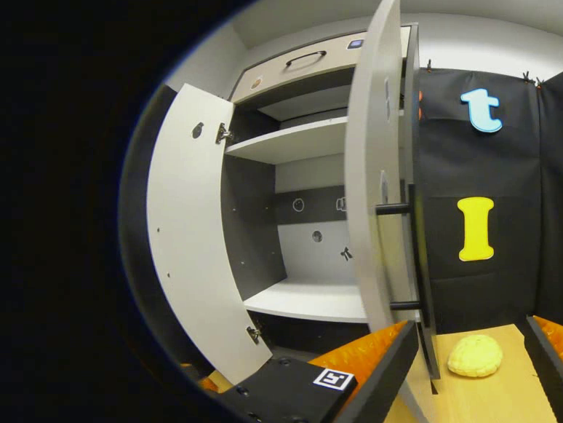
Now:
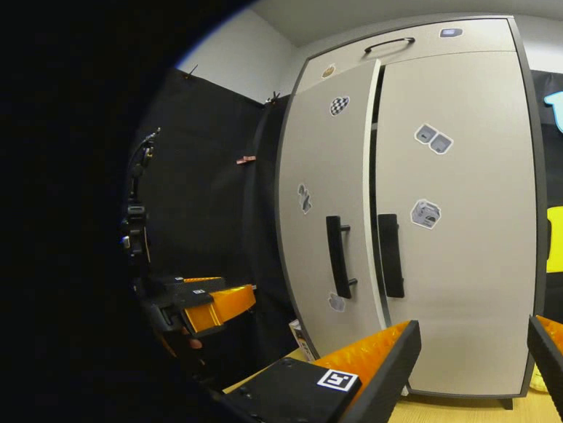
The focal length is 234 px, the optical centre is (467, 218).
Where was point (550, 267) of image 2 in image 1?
[465, 256]
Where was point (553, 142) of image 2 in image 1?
[466, 137]
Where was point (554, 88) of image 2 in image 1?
[474, 86]
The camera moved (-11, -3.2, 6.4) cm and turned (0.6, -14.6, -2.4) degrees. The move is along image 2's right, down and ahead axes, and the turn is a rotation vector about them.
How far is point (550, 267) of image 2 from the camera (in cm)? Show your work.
In image 1: (465, 256)
Lens distortion: too large to triangulate
Estimated depth ≈ 98.9 cm
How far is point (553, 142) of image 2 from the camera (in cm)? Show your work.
In image 1: (466, 137)
Lens distortion: too large to triangulate
Estimated depth ≈ 97.3 cm
